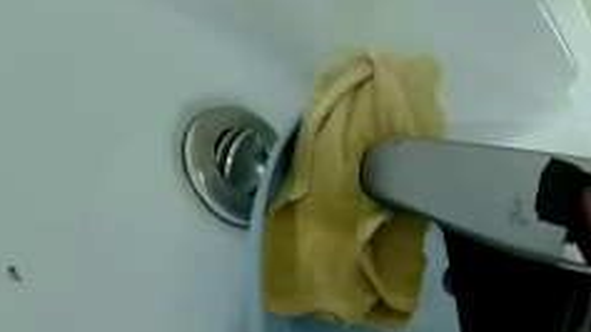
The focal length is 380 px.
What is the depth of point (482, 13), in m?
0.195
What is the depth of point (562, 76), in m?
0.242
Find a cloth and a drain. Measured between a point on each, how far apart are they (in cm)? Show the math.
Cloth: at (342, 255), depth ≈ 14.0 cm
Drain: at (228, 146), depth ≈ 16.2 cm
Difference in the image plane ≈ 6.4 cm
Depth difference = 16.2 − 14.0 = 2.2 cm
Total distance = √(difference in the image plane² + depth difference²) = √(6.4² + 2.2²) = 6.8 cm
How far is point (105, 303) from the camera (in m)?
0.110
